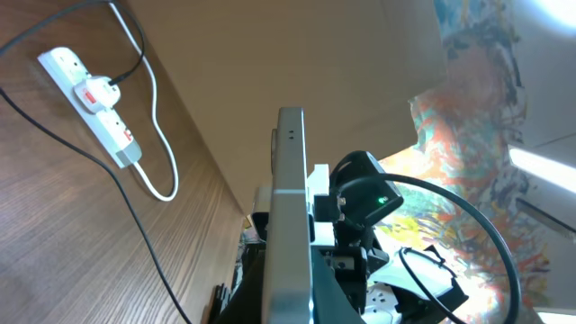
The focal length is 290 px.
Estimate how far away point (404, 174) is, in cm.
265.1
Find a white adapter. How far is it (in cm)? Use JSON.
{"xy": [78, 85], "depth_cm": 43.1}
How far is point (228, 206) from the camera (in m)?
0.917
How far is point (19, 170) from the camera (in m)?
0.335
